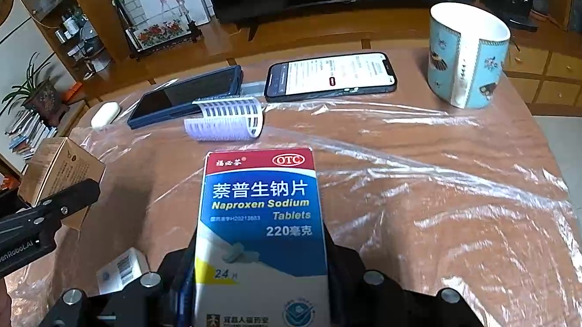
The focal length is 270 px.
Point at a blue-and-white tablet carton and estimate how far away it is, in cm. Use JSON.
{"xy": [261, 271], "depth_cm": 8.4}
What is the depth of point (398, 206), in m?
0.18
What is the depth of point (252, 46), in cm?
105.8
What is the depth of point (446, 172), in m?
0.18
